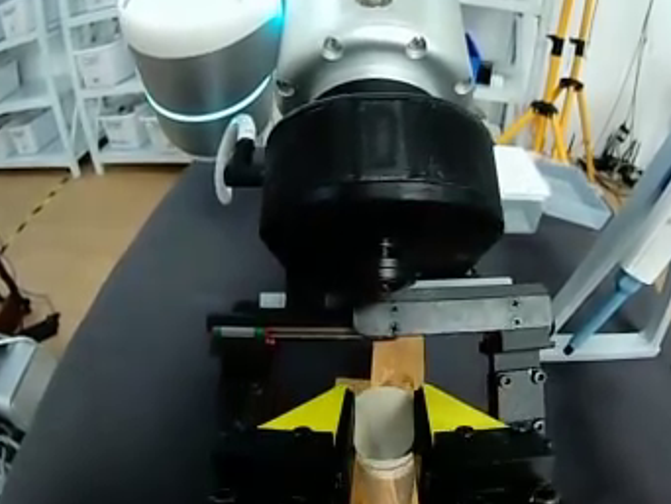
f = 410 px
Which would the camera see as farther away: the spot at x=464, y=279 or the spot at x=83, y=100? The spot at x=83, y=100
The spot at x=134, y=299 — depth? Roughly is fine. 0.4 m
What's the depth of the spot at x=487, y=40 in this frame? Roughly is fine. 1.9 m
What's the depth of the spot at x=505, y=44 in this frame? Roughly is fine. 1.9 m
What's the range from the camera to the spot at x=583, y=69? Roughly is fine. 1.9 m
